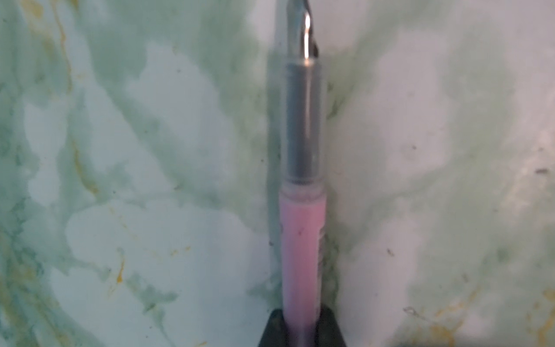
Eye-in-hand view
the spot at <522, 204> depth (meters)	0.07
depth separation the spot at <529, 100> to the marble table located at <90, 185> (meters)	0.05
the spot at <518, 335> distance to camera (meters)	0.08
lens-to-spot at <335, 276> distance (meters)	0.09
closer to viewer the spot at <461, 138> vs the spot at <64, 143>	spot at <461, 138>
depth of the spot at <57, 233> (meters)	0.12
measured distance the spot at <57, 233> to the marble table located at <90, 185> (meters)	0.03
